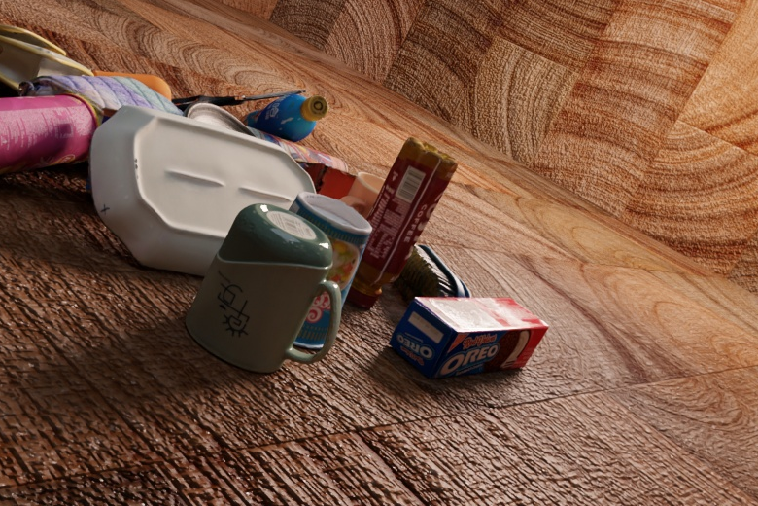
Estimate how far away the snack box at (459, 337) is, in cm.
88.5
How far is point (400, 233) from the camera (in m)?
0.868
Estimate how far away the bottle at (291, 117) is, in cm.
121.8
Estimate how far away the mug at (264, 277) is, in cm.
67.7
